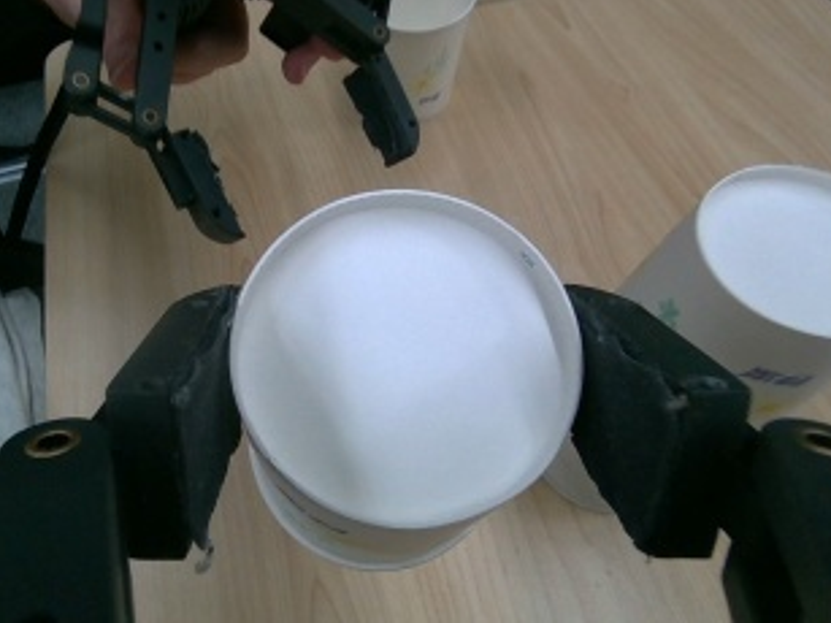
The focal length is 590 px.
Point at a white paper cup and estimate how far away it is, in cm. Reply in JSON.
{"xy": [404, 361], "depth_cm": 9.0}
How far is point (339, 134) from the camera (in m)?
0.412
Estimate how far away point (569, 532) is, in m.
0.278
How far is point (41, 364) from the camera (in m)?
0.360
